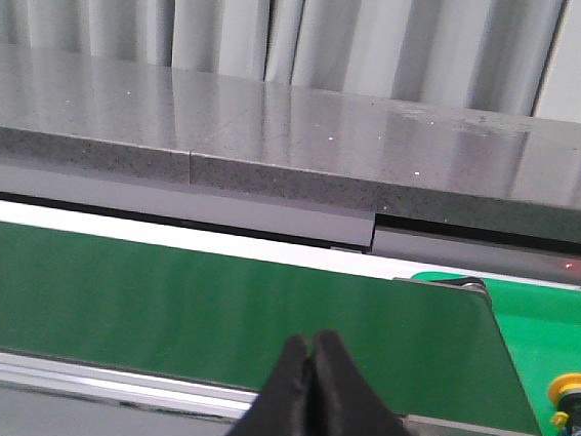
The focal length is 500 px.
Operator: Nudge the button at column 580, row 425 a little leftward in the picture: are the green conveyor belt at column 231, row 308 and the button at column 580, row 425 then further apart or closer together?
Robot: Closer together
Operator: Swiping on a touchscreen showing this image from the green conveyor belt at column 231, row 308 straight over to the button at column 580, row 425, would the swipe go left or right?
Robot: Right
